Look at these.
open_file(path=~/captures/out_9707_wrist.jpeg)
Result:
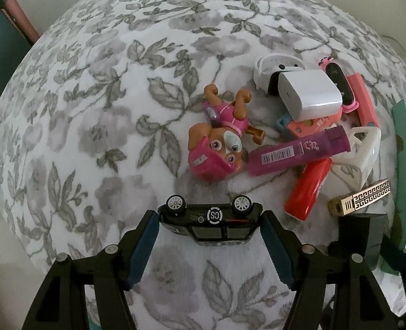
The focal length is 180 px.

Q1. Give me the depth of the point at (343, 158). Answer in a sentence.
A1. The camera depth at the point at (343, 158) is 10.8 centimetres.

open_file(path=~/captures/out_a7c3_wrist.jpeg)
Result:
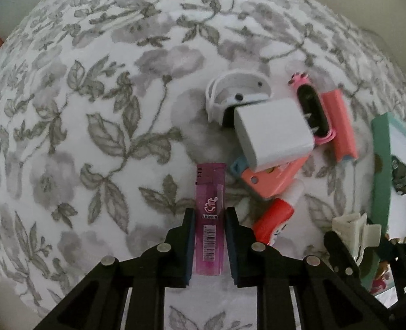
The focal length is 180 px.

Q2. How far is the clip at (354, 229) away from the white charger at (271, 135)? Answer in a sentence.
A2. The actual distance between the clip at (354, 229) and the white charger at (271, 135) is close to 10.7 centimetres.

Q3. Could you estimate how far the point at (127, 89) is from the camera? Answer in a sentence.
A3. From the lens, the point at (127, 89) is about 14.9 centimetres away.

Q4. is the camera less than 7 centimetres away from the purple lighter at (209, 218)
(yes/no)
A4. No

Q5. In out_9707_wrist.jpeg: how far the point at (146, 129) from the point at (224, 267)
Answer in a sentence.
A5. The distance of the point at (146, 129) from the point at (224, 267) is about 13.8 centimetres.

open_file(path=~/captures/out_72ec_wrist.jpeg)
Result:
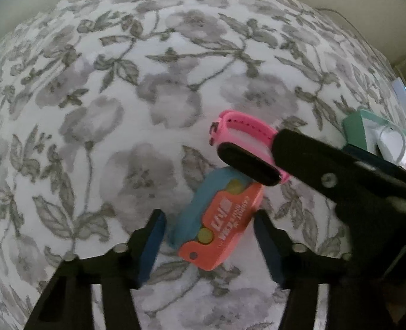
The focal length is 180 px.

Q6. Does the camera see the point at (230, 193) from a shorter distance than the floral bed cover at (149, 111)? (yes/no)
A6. Yes

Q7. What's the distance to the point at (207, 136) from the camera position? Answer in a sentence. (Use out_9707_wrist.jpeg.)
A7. From the lens, the point at (207, 136) is about 12.2 centimetres away.

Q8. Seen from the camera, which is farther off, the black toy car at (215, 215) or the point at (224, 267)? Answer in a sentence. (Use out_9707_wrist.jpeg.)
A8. Measured from the camera, the farther of the black toy car at (215, 215) and the point at (224, 267) is the point at (224, 267).

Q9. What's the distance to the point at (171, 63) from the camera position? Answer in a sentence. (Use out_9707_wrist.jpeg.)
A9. From the lens, the point at (171, 63) is about 18.0 centimetres away.

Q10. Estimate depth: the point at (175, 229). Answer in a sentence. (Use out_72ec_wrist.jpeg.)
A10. Looking through the camera, the point at (175, 229) is about 10.8 centimetres away.

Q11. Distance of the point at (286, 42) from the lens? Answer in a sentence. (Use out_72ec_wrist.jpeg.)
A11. From the lens, the point at (286, 42) is about 15.8 centimetres away.

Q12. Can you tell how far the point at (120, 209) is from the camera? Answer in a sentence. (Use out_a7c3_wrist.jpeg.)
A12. The z-distance from the camera to the point at (120, 209) is 13.2 centimetres.

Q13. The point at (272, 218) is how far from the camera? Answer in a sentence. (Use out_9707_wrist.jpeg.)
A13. Measured from the camera, the point at (272, 218) is 9.4 centimetres away.

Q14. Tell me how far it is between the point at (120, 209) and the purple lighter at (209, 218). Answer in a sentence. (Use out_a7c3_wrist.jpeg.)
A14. The straight-line distance between the point at (120, 209) and the purple lighter at (209, 218) is 7.3 centimetres.

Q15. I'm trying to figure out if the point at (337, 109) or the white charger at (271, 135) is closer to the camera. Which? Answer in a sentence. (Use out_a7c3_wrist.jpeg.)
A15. Of the point at (337, 109) and the white charger at (271, 135), the camera is closer to the white charger at (271, 135).

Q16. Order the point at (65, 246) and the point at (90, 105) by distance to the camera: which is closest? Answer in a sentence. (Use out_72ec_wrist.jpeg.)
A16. Between the point at (65, 246) and the point at (90, 105), the lens is nearest to the point at (65, 246).

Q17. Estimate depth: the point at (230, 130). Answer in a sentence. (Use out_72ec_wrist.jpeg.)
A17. The point at (230, 130) is at a depth of 13.1 centimetres.

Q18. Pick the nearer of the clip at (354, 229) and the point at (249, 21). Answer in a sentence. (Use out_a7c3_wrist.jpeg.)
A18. Of the clip at (354, 229) and the point at (249, 21), nearest the camera position is the clip at (354, 229).

